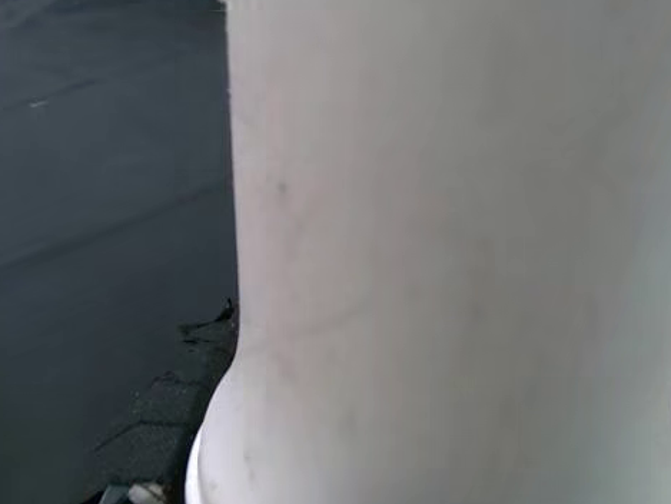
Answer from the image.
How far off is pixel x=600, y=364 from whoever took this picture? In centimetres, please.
5.4 centimeters.

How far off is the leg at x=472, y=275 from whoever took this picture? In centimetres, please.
5.0 centimeters.

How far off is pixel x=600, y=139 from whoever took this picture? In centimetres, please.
4.8 centimeters.

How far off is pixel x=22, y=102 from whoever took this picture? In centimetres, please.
43.9 centimeters.

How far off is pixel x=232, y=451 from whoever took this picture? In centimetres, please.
6.1 centimeters.

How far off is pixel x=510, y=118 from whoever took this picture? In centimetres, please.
4.7 centimeters.

